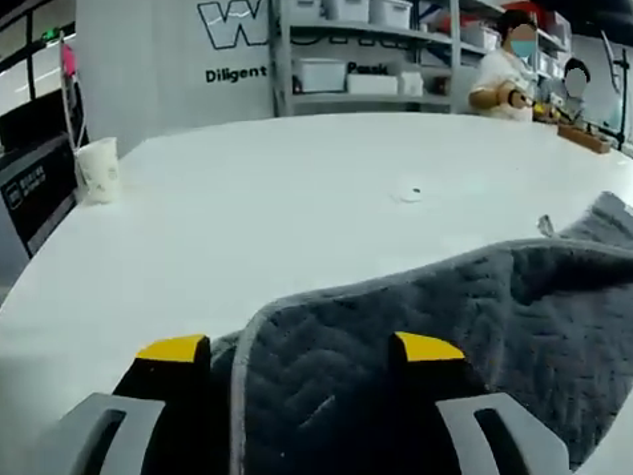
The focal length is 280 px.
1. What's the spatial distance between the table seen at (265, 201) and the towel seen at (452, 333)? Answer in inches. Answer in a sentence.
Between the table seen at (265, 201) and the towel seen at (452, 333), the distance is 9.6 inches.
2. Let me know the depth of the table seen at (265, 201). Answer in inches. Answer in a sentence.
The camera sees the table seen at (265, 201) at a depth of 12.5 inches.
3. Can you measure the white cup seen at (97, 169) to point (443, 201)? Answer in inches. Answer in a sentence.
A string stretched from the white cup seen at (97, 169) to point (443, 201) would measure 18.1 inches.
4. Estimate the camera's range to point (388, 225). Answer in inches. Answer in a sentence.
From where the picture was taken, point (388, 225) is about 10.7 inches away.
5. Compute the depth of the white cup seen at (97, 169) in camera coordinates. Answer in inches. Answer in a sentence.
The range from the camera to the white cup seen at (97, 169) is 11.7 inches.
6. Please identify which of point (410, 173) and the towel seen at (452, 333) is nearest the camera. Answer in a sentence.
Out of point (410, 173) and the towel seen at (452, 333), closest to the camera is the towel seen at (452, 333).
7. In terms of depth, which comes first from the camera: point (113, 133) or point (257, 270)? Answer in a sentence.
In this photo, of point (113, 133) and point (257, 270), the one closer to the camera is point (257, 270).
